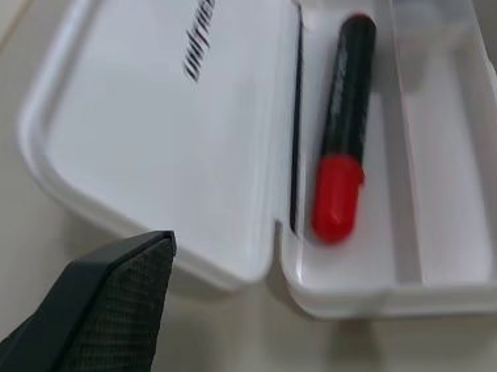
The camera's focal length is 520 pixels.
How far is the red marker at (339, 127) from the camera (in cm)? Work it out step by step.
Physical span: about 1.6 cm
Edge pixels: (324, 126), (364, 131)
Span in pixels = sqrt((364 - 324)^2 + (131 - 126)^2) = 40 px
Depth = focal length * physical span / span in pixels = 520 * 1.6 / 40 = 20.8 cm
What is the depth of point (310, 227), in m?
0.191
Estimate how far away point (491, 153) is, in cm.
19.5
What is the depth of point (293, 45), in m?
0.245
